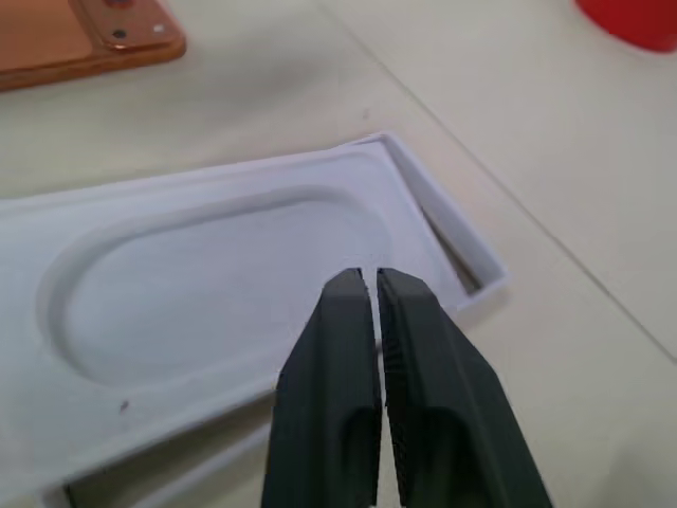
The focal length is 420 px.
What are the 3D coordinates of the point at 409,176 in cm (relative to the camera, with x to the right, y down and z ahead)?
(3.9, -3.9, 21.2)

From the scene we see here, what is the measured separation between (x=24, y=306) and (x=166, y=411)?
0.171 ft

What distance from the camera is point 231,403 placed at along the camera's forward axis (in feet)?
0.39

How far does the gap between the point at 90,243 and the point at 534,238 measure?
8.01 inches

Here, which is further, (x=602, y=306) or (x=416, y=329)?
(x=602, y=306)

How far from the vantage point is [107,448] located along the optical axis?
10.6 centimetres

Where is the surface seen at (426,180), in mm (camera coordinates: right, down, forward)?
(47, -37, 208)

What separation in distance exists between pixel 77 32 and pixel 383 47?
0.18 metres

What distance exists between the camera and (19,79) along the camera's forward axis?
0.20 m

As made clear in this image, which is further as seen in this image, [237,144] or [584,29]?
[584,29]

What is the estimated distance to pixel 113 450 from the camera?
0.348 feet

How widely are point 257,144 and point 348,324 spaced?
15.5 cm

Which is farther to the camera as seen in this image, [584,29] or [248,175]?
[584,29]

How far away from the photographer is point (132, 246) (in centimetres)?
14.3

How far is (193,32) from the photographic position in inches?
9.80

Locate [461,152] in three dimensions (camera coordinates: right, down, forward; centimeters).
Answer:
(7.5, -5.9, 24.2)

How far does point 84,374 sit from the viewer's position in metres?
0.12

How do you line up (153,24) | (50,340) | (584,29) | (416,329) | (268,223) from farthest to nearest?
(584,29) → (153,24) → (268,223) → (50,340) → (416,329)

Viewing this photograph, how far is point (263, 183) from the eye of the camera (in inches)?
6.82

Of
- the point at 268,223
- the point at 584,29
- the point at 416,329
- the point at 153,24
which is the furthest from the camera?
the point at 584,29

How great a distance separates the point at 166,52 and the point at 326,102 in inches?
3.63

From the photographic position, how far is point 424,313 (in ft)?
0.24
